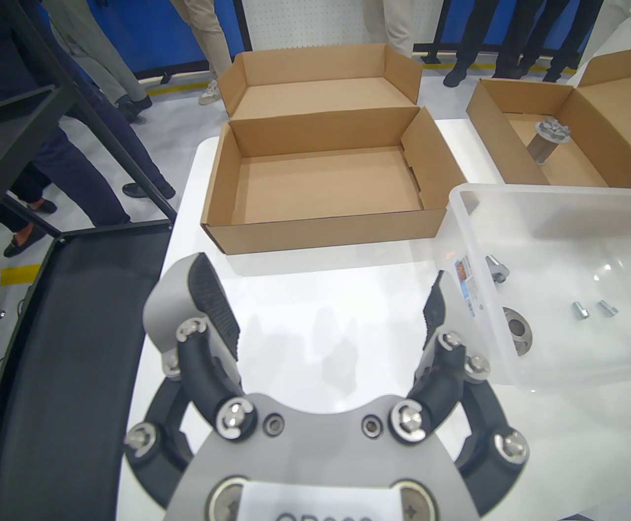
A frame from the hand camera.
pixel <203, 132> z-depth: 136 centimetres
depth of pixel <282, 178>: 38 centimetres
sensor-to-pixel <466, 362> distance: 8 centimetres
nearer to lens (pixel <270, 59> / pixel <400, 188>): pixel <400, 188>
